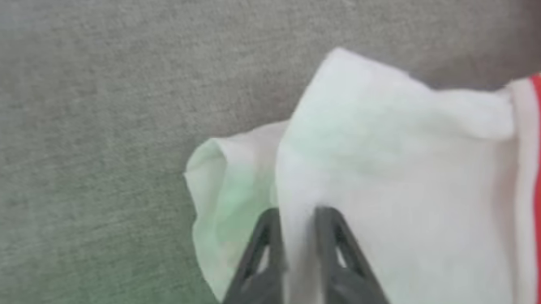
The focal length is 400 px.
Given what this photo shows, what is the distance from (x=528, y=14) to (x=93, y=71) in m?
0.170

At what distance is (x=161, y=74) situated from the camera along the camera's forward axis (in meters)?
0.136

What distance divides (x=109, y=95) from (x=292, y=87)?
0.060 meters

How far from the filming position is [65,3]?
0.141 meters

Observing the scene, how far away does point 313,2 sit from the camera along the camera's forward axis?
15.0cm

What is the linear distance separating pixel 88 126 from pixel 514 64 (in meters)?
0.156

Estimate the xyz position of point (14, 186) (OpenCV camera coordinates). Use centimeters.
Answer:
(-7.5, 1.0, 12.1)

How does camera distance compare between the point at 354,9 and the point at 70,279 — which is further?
the point at 354,9

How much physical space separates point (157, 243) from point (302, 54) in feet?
0.261

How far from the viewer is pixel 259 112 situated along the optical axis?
0.134m

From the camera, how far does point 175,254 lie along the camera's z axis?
0.119 meters

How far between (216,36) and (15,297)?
0.328 ft

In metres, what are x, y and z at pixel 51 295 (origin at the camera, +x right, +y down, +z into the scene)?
(-0.060, 0.040, 0.113)

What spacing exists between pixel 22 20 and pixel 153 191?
0.075 metres

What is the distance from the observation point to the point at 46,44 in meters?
0.136

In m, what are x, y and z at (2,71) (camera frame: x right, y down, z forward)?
(-0.085, -0.026, 0.132)

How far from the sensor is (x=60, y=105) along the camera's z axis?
0.130 metres

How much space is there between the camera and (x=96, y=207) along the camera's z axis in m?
0.121

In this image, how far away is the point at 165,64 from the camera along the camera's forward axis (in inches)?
5.39
